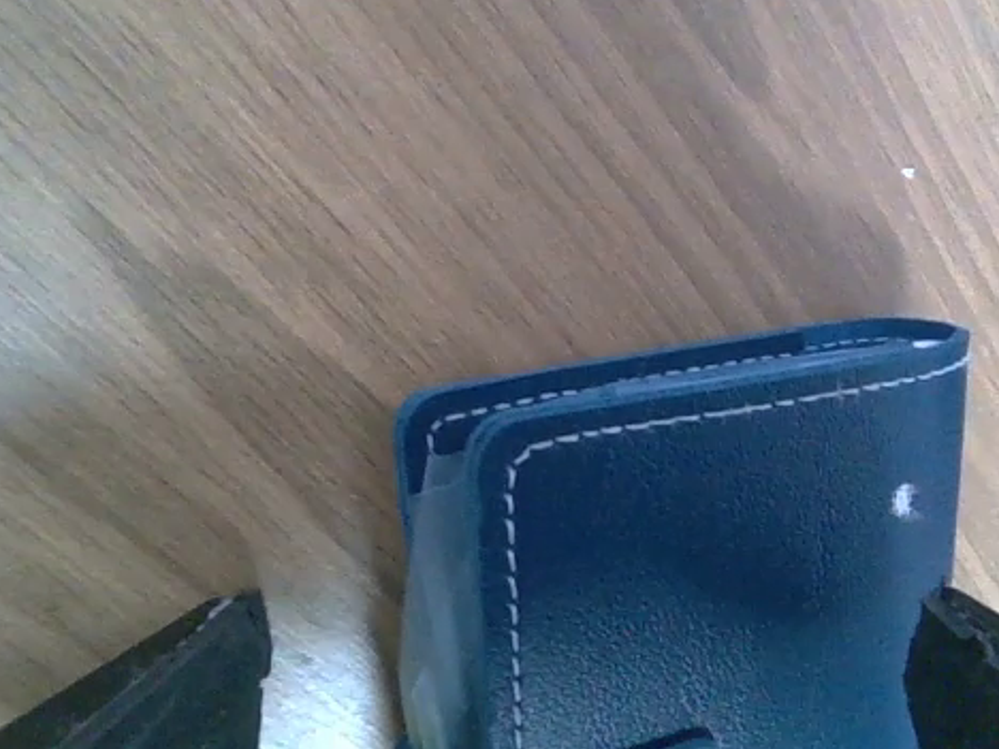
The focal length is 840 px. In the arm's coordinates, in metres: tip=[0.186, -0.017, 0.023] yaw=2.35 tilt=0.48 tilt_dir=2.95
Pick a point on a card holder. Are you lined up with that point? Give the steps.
Card holder: at (709, 575)
Going straight down, the gripper lands at: (584, 648)
Gap right in the image ≈ 0.011 m
Gap up in the image ≈ 0.010 m
Image right, in the arm's axes = (cos(yaw), sin(yaw)) = (cos(2.35), sin(2.35)) = (-0.703, 0.711)
Image up, in the arm's axes = (-sin(yaw), cos(yaw)) = (-0.711, -0.703)
Move = gap right × image right + gap up × image up = 0.011 × (-0.703, 0.711) + 0.010 × (-0.711, -0.703) = (-0.015, 0.001) m
New position = tip + move = (0.186, -0.017) + (-0.015, 0.001) = (0.171, -0.016) m
Length of the move = √((-0.015)² + 0.001²) = 0.015 m
Lined up (within 0.02 m)? 0.015 < 0.02, so yes
